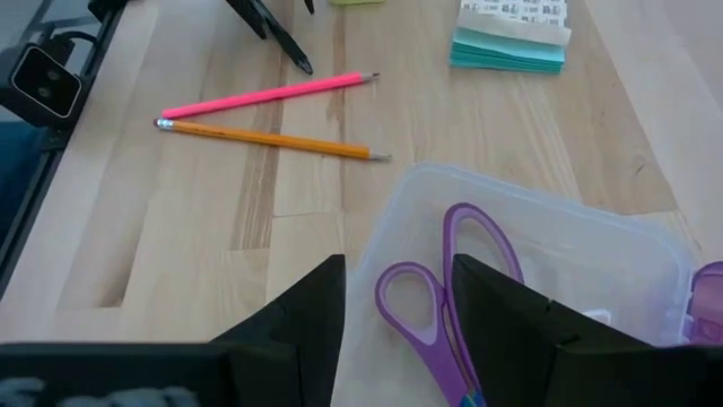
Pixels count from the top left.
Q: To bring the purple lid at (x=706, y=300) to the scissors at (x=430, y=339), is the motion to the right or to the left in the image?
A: left
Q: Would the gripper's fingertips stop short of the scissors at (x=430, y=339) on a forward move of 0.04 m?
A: yes
